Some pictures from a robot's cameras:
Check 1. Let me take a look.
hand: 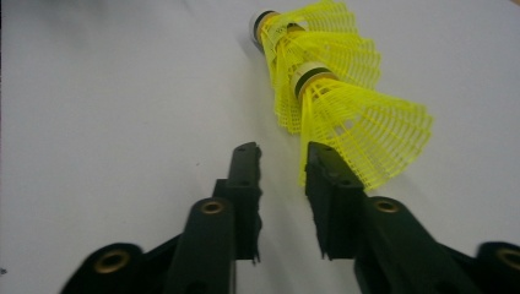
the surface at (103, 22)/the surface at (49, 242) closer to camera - The surface at (49, 242)
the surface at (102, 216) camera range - 5 inches
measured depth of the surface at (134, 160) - 6 inches
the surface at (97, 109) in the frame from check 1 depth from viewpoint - 6 inches
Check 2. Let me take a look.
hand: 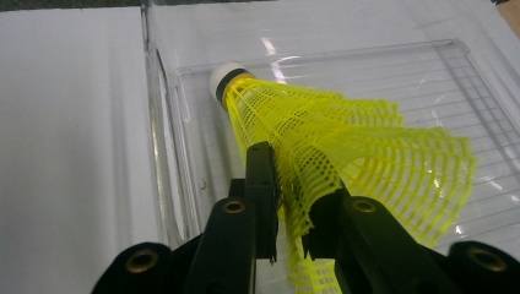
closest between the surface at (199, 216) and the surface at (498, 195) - The surface at (199, 216)
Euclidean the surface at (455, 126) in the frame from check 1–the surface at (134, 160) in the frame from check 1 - 8 inches
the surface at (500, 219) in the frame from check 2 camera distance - 7 inches
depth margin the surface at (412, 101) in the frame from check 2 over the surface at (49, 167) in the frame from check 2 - 2 inches
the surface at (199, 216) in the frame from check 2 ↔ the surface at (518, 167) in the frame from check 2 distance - 9 inches
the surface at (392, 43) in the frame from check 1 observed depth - 9 inches
